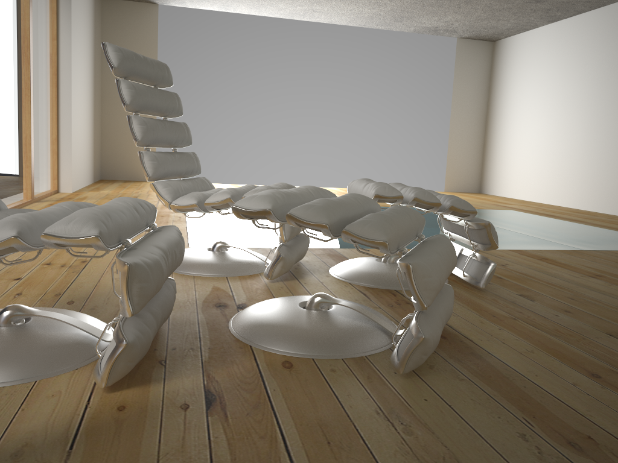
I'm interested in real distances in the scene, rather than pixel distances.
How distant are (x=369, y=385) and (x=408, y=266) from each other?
30 centimetres

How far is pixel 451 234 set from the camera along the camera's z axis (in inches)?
104

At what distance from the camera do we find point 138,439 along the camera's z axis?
1.01 m

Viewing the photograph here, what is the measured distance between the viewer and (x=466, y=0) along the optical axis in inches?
254

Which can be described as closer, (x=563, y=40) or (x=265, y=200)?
(x=265, y=200)

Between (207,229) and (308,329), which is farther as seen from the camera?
(207,229)

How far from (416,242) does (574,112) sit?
4548 millimetres

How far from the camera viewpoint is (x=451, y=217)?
2.52 m

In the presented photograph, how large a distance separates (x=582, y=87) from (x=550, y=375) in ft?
20.7

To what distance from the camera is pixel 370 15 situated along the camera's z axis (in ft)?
24.2

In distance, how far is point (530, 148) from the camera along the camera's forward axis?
768cm

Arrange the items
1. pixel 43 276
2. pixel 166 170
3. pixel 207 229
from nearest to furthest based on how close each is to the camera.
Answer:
pixel 43 276 → pixel 166 170 → pixel 207 229

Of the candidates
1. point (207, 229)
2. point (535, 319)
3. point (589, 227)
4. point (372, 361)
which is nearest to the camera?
point (372, 361)

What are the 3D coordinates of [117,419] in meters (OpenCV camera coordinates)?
(-0.39, 0.41, 1.08)

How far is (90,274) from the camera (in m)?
2.23

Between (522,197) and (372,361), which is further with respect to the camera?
(522,197)

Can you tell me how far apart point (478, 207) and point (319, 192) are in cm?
490

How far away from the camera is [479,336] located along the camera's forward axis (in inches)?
66.8

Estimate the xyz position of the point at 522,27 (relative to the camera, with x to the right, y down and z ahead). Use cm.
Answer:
(304, -267, 760)

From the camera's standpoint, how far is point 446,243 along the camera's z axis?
5.45ft

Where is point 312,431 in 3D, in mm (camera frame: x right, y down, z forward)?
(7, 433, 1070)

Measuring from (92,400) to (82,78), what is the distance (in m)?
5.57

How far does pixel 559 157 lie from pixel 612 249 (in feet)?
12.6
